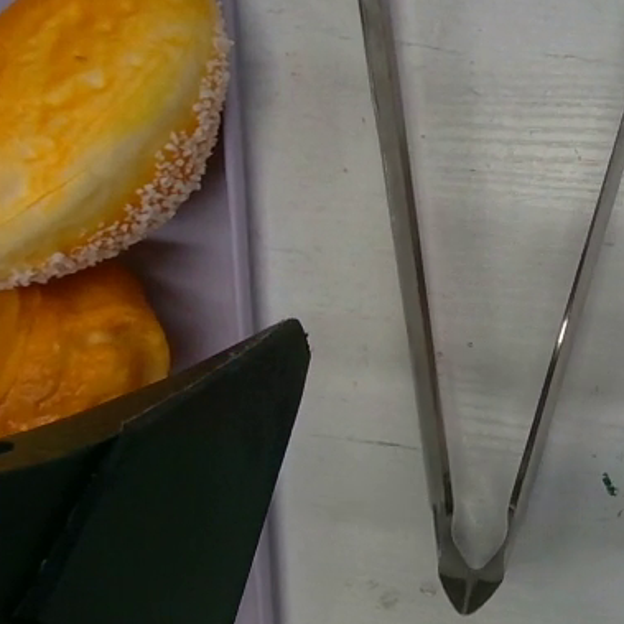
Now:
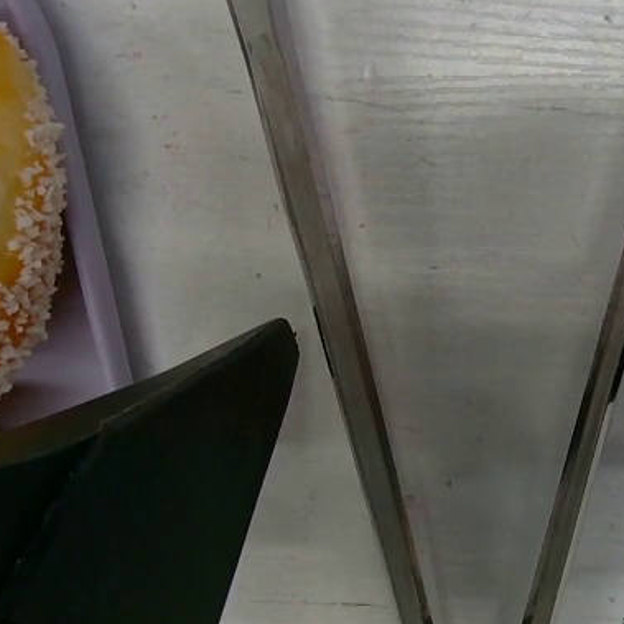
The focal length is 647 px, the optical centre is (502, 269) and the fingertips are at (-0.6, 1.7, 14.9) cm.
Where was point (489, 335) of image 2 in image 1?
[509, 226]
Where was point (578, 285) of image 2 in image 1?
[576, 186]
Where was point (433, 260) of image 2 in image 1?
[473, 166]
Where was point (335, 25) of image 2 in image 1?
out of view
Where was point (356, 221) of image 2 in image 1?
[419, 133]
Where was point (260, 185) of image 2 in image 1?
[354, 103]
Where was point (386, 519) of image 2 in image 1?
[423, 391]
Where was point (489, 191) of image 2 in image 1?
[516, 115]
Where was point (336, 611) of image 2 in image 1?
[374, 449]
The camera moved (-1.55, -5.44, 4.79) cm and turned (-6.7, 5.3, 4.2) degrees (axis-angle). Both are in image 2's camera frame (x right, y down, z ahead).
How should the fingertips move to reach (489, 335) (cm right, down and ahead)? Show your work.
Match in image 1: (509, 226)
Lens distortion: small
With the camera's turn undone = (509, 226) rotated by (6.7, -5.3, -4.2) degrees = (443, 151)
Parallax in y = 151 - 335 = -184 px
Pixels from centre = 151 - 269 = -118 px
Depth = (focal length · move down - pixels from centre · move ahead) / parallax = (647 · (-5.44) - (-118) · 4.79) / (-184) = (-3519.68 - (-565.22)) / (-184) = -2954.46 / (-184) = 16.1 cm
Right of the camera = (x - centre x) · depth / focal length = (489 - 502) · 16.1 / 647 = -0.3 cm
Down from the camera = (y - centre y) · depth / focal length = (335 - 269) · 16.1 / 647 = 1.6 cm
Offset = (right, down, depth) - fingertips = (-0.3, 1.6, 16.1) - (-0.6, 1.7, 14.9) = (0.3, -0.1, 1.2) cm
Would the fingertips close on that exact spot? maybe
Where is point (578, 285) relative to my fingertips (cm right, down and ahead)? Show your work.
Match in image 1: (576, 186)
Lens distortion: small
With the camera's turn undone = (576, 186) rotated by (6.7, -5.3, -4.2) degrees = (508, 105)
Parallax in y = 105 - 285 = -180 px
Pixels from centre = 105 - 269 = -164 px
Depth = (focal length · move down - pixels from centre · move ahead) / parallax = (647 · (-5.44) - (-164) · 4.79) / (-180) = (-3519.68 - (-785.56)) / (-180) = -2734.12 / (-180) = 15.2 cm
Right of the camera = (x - centre x) · depth / focal length = (578 - 502) · 15.2 / 647 = 1.8 cm
Down from the camera = (y - centre y) · depth / focal length = (285 - 269) · 15.2 / 647 = 0.4 cm
Offset = (right, down, depth) - fingertips = (1.8, 0.4, 15.2) - (-0.6, 1.7, 14.9) = (2.4, -1.3, 0.3) cm
Would the fingertips close on that exact spot? maybe
